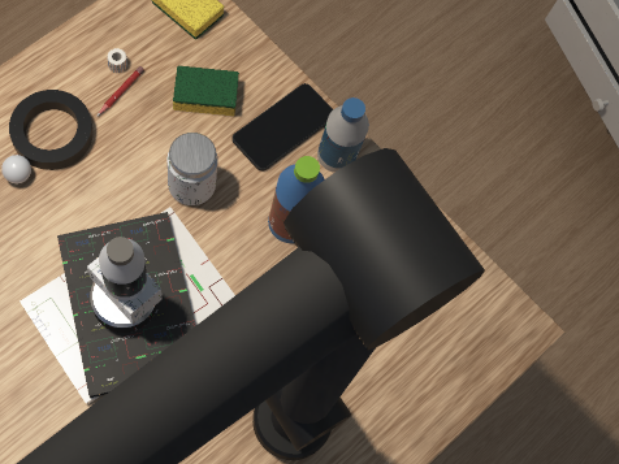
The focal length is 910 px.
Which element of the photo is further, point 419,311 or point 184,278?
point 184,278

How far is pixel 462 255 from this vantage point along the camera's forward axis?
479mm

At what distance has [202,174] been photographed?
1175 millimetres

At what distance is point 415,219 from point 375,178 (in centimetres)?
2.9

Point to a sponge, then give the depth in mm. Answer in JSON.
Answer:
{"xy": [206, 90], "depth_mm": 1296}

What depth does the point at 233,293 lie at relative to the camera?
121.5 centimetres

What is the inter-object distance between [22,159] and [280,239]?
0.37 meters

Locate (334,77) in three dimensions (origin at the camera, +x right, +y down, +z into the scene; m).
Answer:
(0.060, -0.368, 2.182)

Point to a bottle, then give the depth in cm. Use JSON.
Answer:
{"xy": [122, 268], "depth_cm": 101.0}

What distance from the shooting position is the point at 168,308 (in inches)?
46.55

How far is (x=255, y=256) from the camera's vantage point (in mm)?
1250

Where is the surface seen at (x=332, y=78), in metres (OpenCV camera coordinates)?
(0.054, -0.365, 2.180)

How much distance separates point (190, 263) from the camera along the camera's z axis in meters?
1.22

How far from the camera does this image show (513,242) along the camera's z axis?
208.9 cm

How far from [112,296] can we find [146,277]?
0.187 feet

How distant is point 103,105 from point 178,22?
0.18m

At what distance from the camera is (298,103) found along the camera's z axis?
133.4 centimetres

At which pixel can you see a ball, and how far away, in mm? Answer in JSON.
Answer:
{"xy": [16, 169], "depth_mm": 1208}
